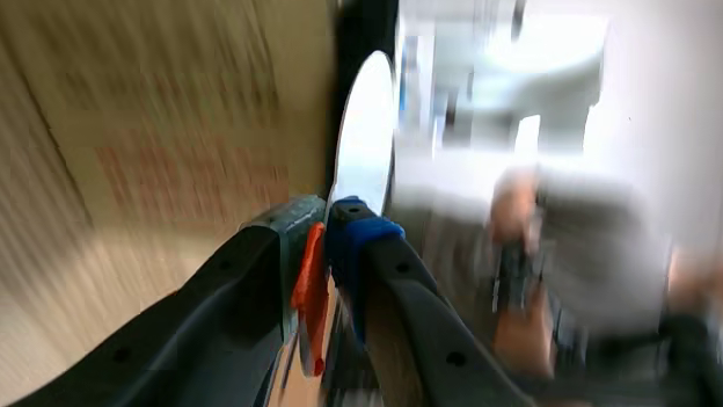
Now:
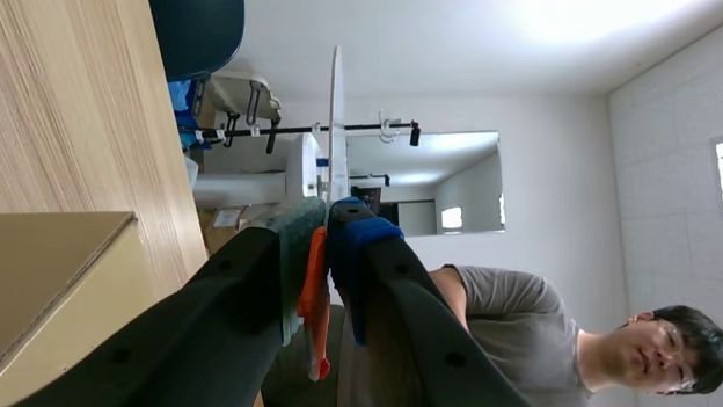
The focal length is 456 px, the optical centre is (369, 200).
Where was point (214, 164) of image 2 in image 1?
hidden
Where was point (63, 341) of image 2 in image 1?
out of view
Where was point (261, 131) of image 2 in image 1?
hidden
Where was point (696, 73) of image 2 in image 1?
out of view
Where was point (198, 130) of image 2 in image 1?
hidden
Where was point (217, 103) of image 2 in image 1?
out of view
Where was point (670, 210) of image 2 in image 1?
out of view
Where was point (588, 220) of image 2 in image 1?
[693, 151]
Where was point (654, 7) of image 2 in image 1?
out of view
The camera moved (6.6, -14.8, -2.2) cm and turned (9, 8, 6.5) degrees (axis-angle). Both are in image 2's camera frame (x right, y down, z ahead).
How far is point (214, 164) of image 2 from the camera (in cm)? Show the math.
Same point in image 1: hidden, so can't triangulate
Depth by eye: about 249.6 cm
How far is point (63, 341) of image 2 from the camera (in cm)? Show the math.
Same point in image 1: out of view, so can't triangulate
Depth by eye: about 14.8 cm
